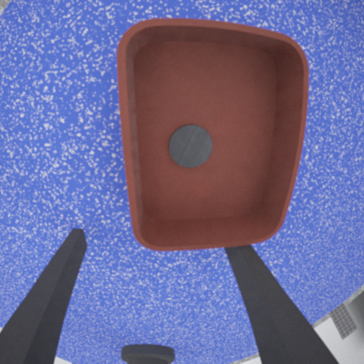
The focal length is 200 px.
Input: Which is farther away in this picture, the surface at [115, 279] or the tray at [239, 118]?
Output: the surface at [115, 279]
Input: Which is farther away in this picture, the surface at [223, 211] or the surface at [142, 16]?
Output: the surface at [223, 211]
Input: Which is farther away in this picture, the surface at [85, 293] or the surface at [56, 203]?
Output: the surface at [85, 293]
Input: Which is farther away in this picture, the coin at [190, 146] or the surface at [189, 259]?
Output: the surface at [189, 259]
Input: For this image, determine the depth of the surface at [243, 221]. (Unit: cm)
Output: 12.4cm
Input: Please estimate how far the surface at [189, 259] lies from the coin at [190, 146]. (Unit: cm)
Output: 9.0cm
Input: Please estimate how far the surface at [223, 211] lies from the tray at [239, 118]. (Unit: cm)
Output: 5.9cm
